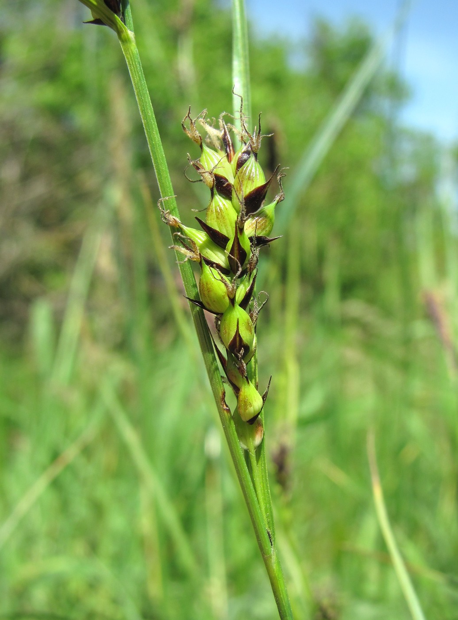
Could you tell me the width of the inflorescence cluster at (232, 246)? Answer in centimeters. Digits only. 0.7
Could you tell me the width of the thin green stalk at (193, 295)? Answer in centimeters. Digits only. 0.1
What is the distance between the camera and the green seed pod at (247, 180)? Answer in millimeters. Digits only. 51
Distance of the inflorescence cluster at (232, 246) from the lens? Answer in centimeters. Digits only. 5.0
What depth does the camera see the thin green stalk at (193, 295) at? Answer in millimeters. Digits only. 51
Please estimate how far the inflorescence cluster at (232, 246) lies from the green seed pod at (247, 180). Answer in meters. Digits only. 0.005
